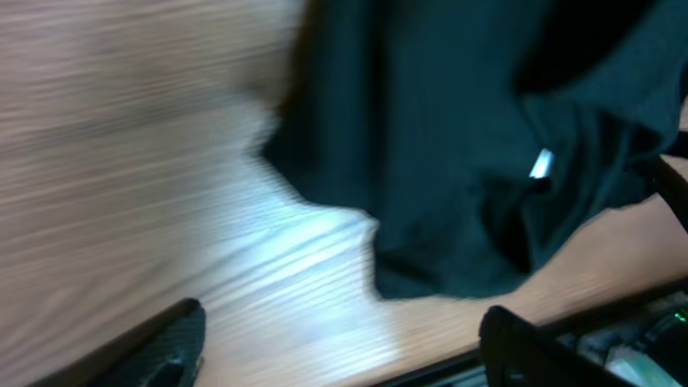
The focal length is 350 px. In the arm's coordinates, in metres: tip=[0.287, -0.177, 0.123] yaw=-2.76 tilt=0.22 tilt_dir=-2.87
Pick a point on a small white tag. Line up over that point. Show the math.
Small white tag: at (543, 162)
Going straight down, the gripper lands at: (299, 158)
Offset right in the image ≈ 0.161 m
Offset up in the image ≈ -0.013 m
Image right, in the arm's axes = (cos(yaw), sin(yaw)) = (cos(-2.76), sin(-2.76)) = (-0.928, -0.372)
Image up, in the arm's axes = (-sin(yaw), cos(yaw)) = (0.372, -0.928)
Move = offset right × image right + offset up × image up = 0.161 × (-0.928, -0.372) + (-0.013) × (0.372, -0.928) = (-0.154, -0.048) m
New position = tip + move = (0.287, -0.177) + (-0.154, -0.048) = (0.133, -0.225) m
Distance to move = √((-0.154)² + (-0.048)²) = 0.161 m
Already lined up (within 0.02 m)? 0.161 ≥ 0.02, so no
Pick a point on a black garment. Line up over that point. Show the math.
Black garment: at (447, 86)
Going straight down, the gripper lands at: (299, 158)
Offset right in the image ≈ 0.085 m
Offset up in the image ≈ 0.038 m
Image right, in the arm's axes = (cos(yaw), sin(yaw)) = (cos(-2.76), sin(-2.76)) = (-0.928, -0.372)
Image up, in the arm's axes = (-sin(yaw), cos(yaw)) = (0.372, -0.928)
Move = offset right × image right + offset up × image up = 0.085 × (-0.928, -0.372) + 0.038 × (0.372, -0.928) = (-0.065, -0.067) m
New position = tip + move = (0.287, -0.177) + (-0.065, -0.067) = (0.222, -0.244) m
Distance to move = √((-0.065)² + (-0.067)²) = 0.093 m
Already lined up (within 0.02 m)? 0.093 ≥ 0.02, so no
